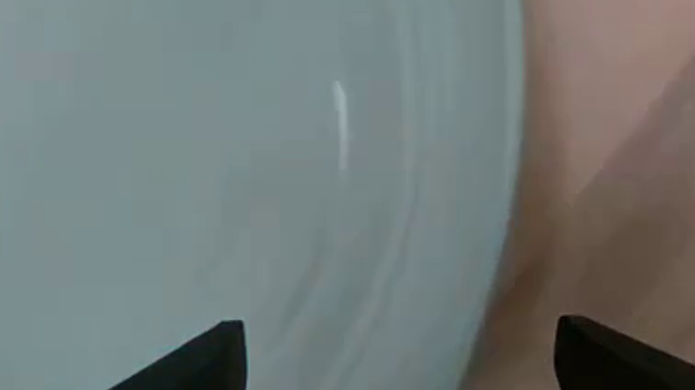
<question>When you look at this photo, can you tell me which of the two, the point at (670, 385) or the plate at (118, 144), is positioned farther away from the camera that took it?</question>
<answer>The plate at (118, 144), it's more distant.</answer>
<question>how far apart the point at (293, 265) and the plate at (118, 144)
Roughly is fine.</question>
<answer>6 centimetres</answer>
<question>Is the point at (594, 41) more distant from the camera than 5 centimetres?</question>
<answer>Yep</answer>
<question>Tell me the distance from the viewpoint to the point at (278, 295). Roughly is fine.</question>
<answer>The camera is 14 centimetres from the point at (278, 295).</answer>
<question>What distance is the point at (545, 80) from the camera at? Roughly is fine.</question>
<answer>Approximately 12 centimetres.</answer>
